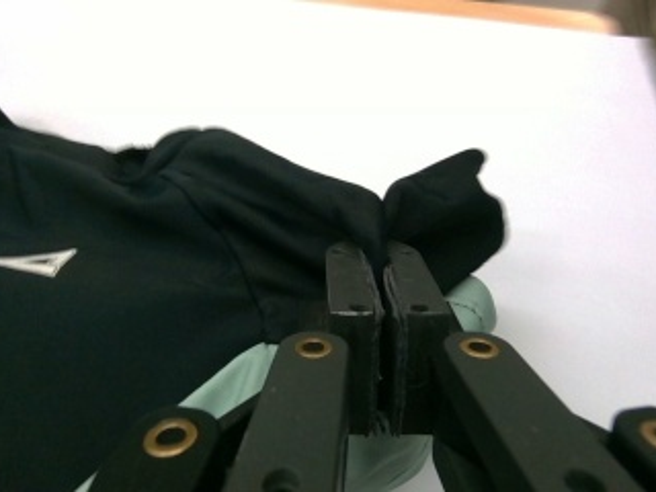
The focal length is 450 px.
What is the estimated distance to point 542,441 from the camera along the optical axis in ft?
0.164

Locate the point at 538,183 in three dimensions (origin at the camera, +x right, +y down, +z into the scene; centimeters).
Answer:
(11.1, -3.3, 23.4)

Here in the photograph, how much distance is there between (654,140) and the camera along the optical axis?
0.842 feet

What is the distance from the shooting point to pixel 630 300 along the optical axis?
0.186 metres

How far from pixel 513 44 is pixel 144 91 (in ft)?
0.882

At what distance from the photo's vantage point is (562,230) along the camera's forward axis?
0.212 m

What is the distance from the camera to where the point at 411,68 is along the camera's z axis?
310 mm

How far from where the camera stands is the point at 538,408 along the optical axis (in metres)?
0.055

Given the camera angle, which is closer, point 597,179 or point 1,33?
point 597,179

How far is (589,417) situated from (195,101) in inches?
10.56

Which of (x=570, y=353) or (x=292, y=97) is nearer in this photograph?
(x=570, y=353)

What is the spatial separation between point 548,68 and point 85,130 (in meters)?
0.308

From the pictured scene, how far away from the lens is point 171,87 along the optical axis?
0.298 meters

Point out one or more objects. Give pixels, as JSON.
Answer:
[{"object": "black cloth", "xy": [429, 212]}, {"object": "small white triangle logo", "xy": [33, 265]}]

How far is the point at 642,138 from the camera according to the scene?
25.8 centimetres

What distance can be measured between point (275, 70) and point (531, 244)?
8.15 inches

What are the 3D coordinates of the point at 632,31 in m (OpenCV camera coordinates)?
(0.906, -0.638, 1.312)

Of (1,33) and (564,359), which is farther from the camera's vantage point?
(1,33)
